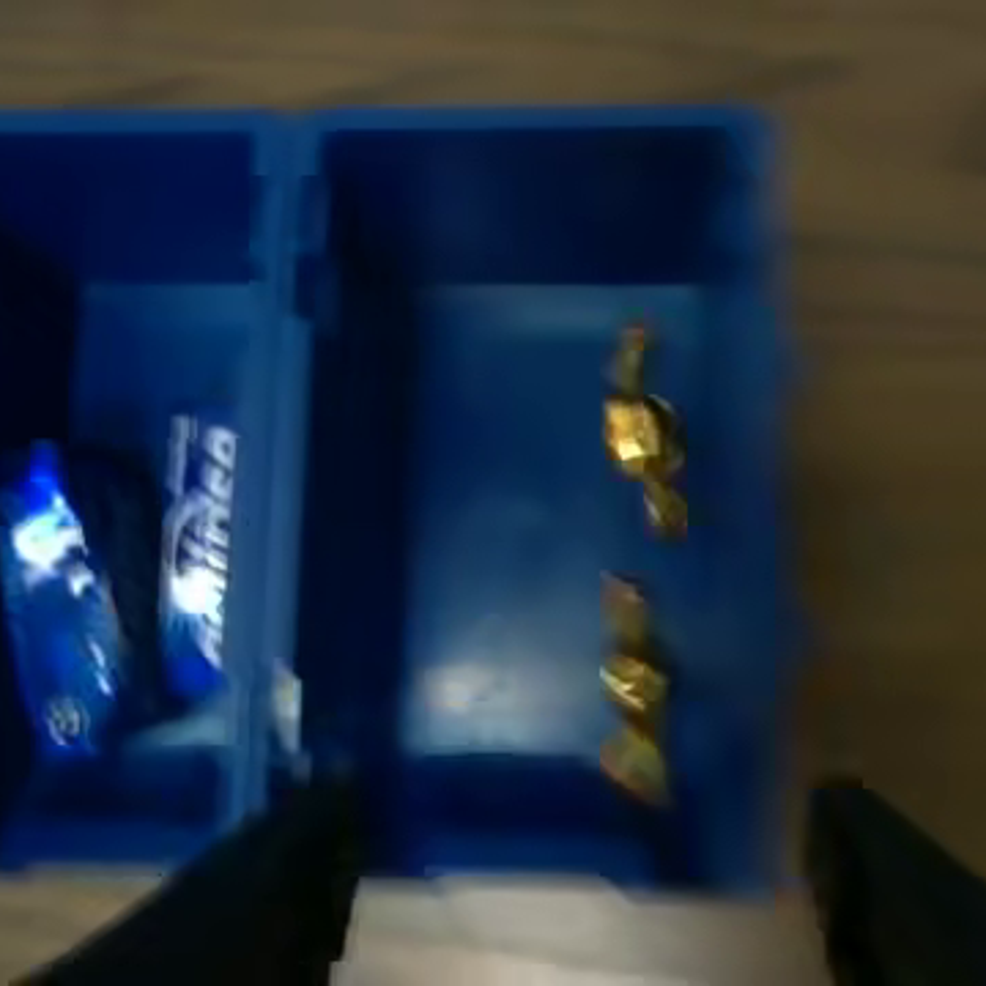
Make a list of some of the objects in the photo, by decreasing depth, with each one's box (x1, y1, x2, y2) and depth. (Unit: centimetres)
- blue plastic bin: [266, 110, 789, 890]; 26.3 cm
- gold wrapped candy: [603, 323, 687, 537]; 25.3 cm
- gold wrapped candy: [600, 575, 668, 805]; 24.4 cm
- blue snack wrapper: [162, 414, 238, 701]; 23.5 cm

